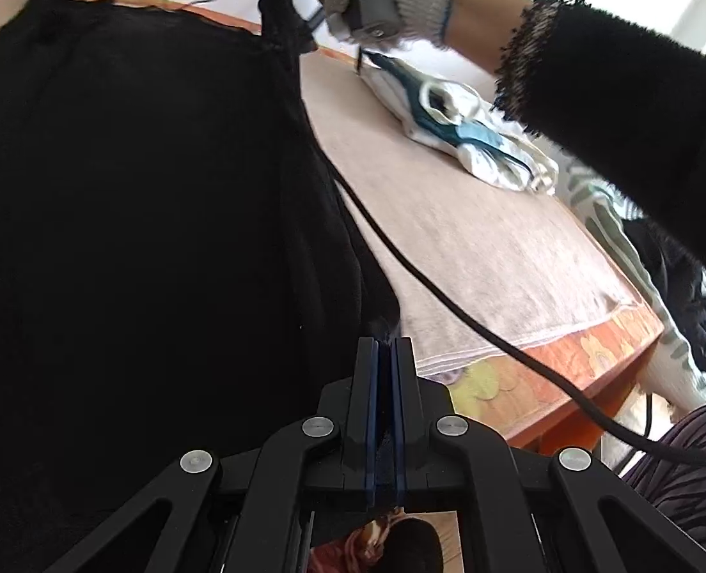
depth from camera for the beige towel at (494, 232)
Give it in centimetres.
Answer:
Roughly 36.6 cm
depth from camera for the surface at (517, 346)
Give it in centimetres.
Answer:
Roughly 25.1 cm
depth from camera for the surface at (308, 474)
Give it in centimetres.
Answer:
Roughly 6.8 cm
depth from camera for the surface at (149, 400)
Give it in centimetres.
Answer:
Roughly 11.5 cm
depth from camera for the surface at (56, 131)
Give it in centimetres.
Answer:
Roughly 16.5 cm
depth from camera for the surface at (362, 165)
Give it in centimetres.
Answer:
Roughly 32.3 cm
